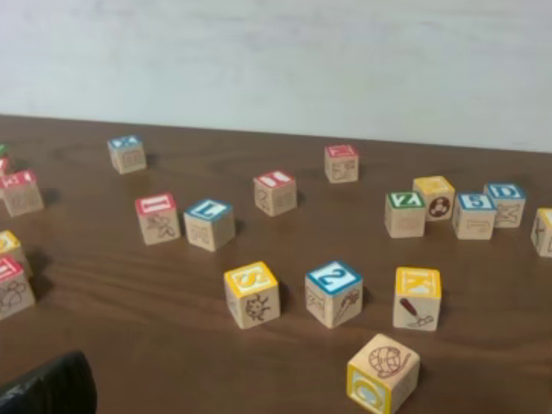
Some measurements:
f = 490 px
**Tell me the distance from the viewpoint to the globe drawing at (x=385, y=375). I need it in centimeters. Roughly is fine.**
approximately 26 cm

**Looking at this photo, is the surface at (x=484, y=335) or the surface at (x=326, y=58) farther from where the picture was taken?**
the surface at (x=326, y=58)

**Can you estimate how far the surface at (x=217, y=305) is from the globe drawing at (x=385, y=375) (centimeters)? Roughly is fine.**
approximately 15 cm

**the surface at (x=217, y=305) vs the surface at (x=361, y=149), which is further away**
the surface at (x=361, y=149)

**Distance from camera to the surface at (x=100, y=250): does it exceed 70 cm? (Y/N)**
N

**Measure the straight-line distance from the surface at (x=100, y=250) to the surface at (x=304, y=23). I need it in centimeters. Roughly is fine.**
approximately 33 cm

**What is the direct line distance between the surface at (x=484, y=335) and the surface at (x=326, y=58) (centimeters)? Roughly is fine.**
approximately 38 cm

